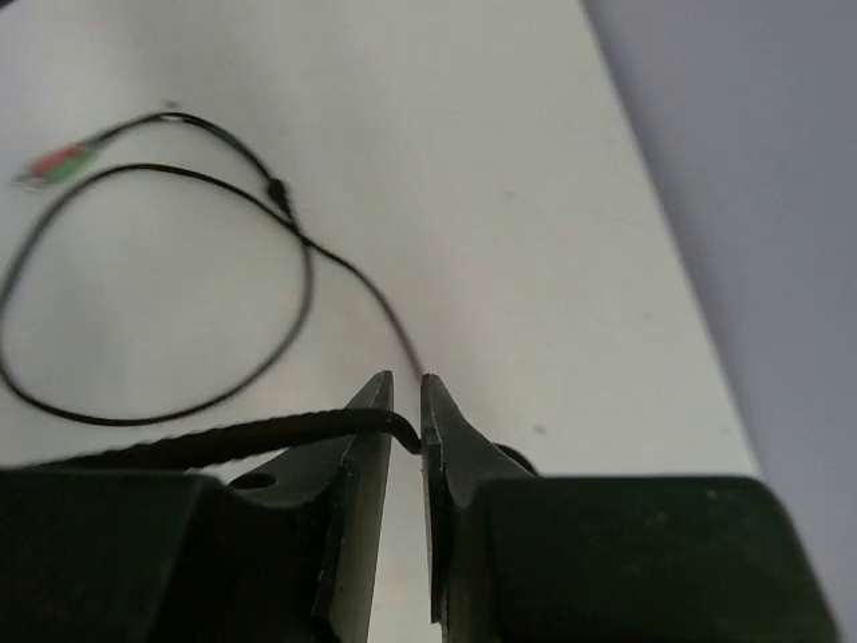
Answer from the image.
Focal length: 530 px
Relative to my fingers, the plug at 55,162 is on my left.
Only counting the approach direction, the plug at 55,162 is forward of the fingertip plane by nine inches.
